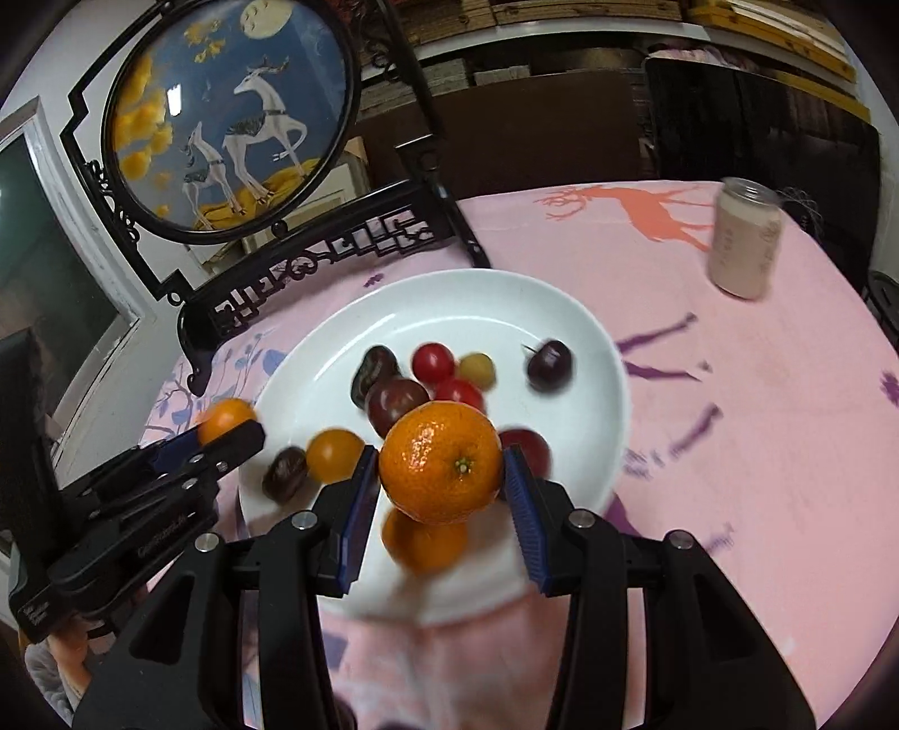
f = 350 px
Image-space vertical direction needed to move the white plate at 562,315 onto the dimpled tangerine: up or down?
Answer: down
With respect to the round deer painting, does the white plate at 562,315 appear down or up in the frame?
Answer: down
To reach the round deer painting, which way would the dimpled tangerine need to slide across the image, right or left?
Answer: left
